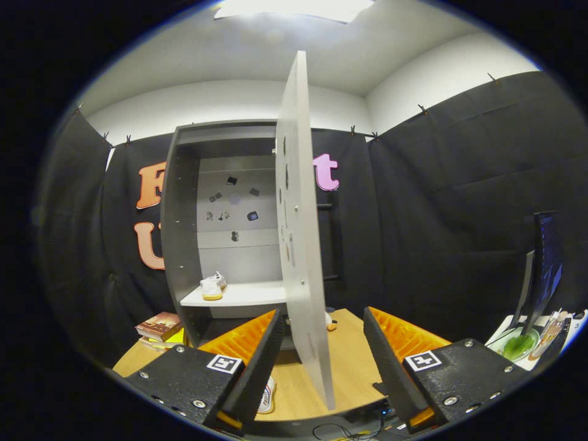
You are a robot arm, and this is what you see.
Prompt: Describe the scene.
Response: Two gripper fingers with orange pads and black-and-white markers face a grey cabinet whose door stands open, with a small white and yellow object on its shelf. Books lie to the left of the cabinet, and a monitor stands on the right. Black curtains with large decorative letters hang behind it all.

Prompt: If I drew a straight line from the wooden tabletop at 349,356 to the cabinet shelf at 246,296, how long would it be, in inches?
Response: 17.4 in.

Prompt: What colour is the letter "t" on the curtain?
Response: Pink or light purple

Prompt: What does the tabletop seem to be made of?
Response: It seems to be made of light-coloured wood or a wood-look laminate.

